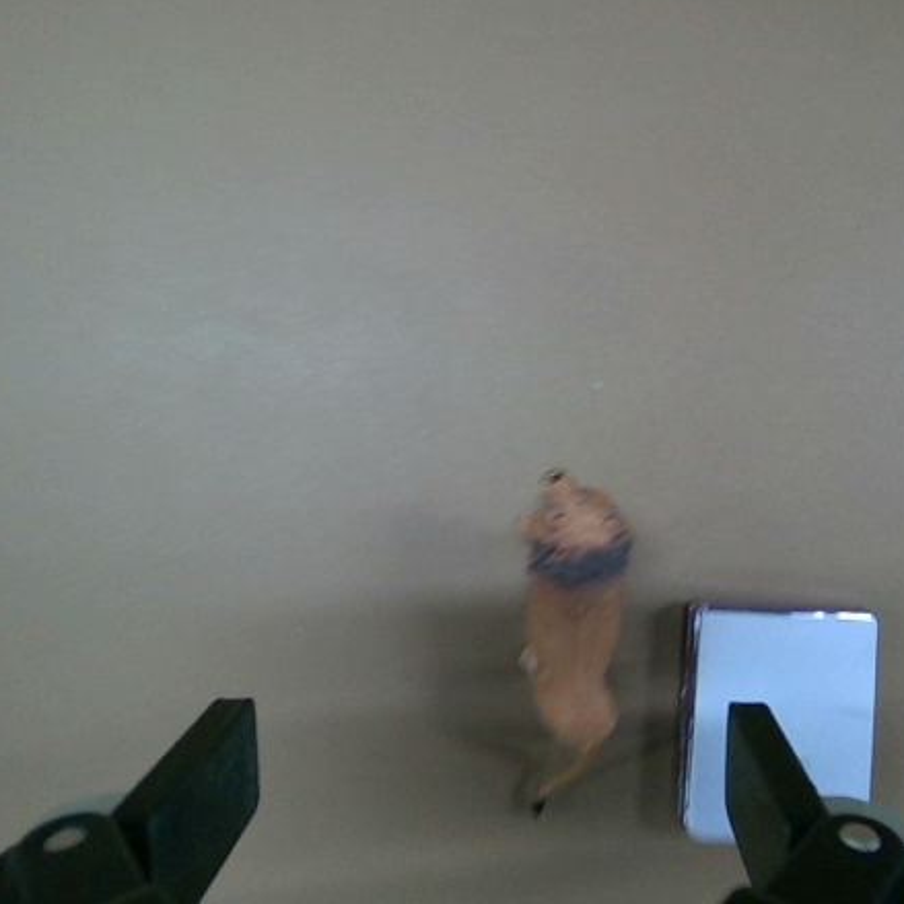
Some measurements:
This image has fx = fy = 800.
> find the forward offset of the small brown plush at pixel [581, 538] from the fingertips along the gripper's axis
About 12.0 centimetres, forward only.
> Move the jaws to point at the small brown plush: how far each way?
Needs 2.3 centimetres right and 1.0 centimetres up to point at the small brown plush.
